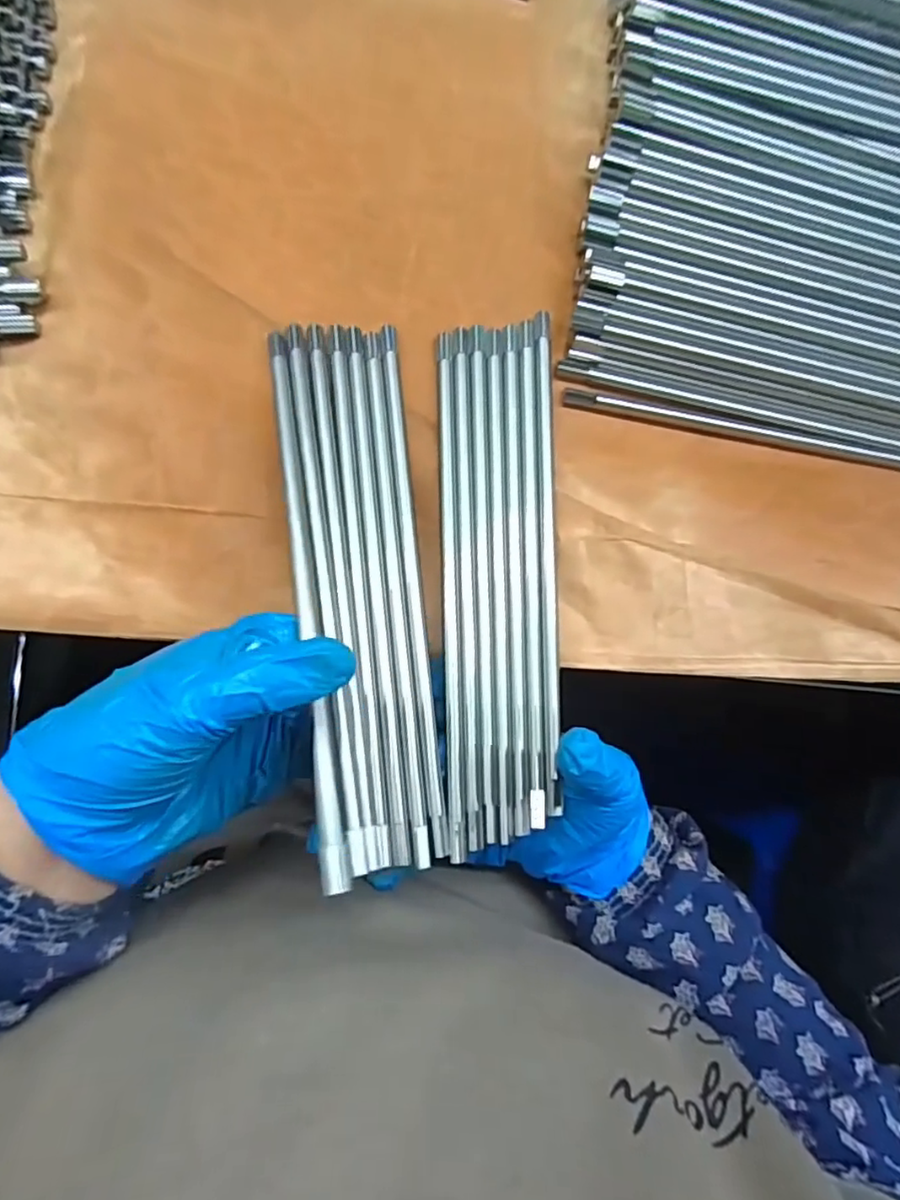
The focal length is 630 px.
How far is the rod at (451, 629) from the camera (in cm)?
27.8
